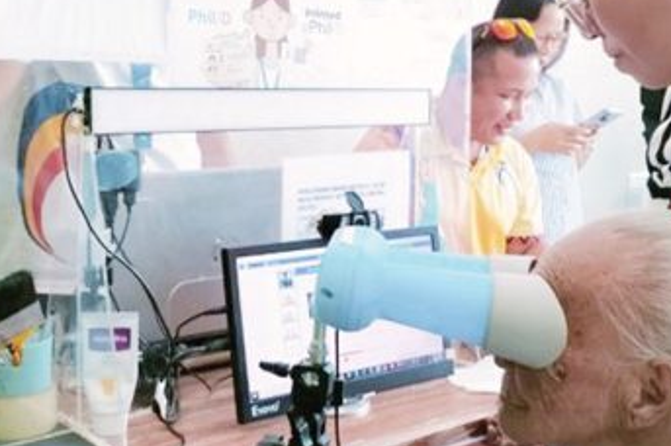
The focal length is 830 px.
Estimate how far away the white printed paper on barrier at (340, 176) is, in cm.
181.2
